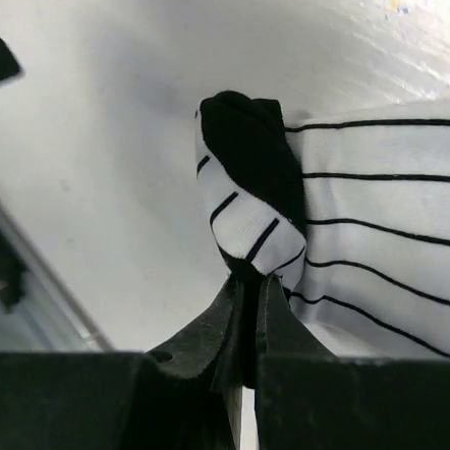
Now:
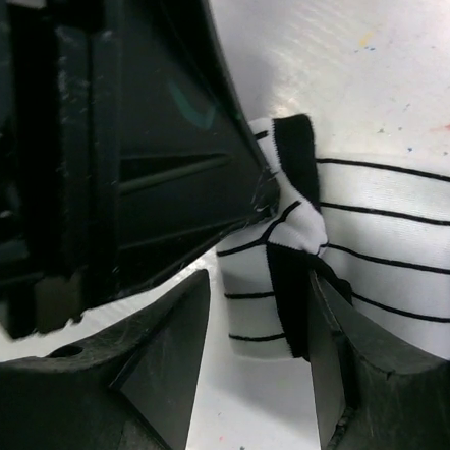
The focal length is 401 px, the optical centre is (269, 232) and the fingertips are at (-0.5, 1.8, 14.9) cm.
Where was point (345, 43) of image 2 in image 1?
[372, 9]
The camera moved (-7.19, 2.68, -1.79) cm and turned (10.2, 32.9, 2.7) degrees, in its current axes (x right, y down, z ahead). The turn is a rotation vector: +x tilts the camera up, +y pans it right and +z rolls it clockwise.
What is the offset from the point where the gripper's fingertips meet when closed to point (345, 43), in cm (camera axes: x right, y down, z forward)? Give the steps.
Match in image 1: (372, 9)
Lens distortion: small
With the camera's turn undone = (372, 9) rotated by (-10.2, -32.9, -2.7) degrees = (127, 93)
Shift in x = 127 - 345 = -218 px
Pixels from centre = 127 - 269 = -142 px
Depth = (focal length × move right - pixels from centre × move ahead) / shift = (401 × (-7.19) - (-142) × (-1.79)) / (-218) = (-2883.19 - 254.18) / (-218) = -3137.37 / (-218) = 14.4 cm
Right of the camera = (x - centre x) × depth / focal length = (345 - 269) × 14.4 / 401 = 2.7 cm
Down from the camera = (y - centre y) × depth / focal length = (43 - 232) × 14.4 / 401 = -6.8 cm
Offset = (right, down, depth) - fingertips = (2.7, -6.8, 14.4) - (-0.5, 1.8, 14.9) = (3.2, -8.6, -0.5) cm
Would closing now pinch that exact spot? no
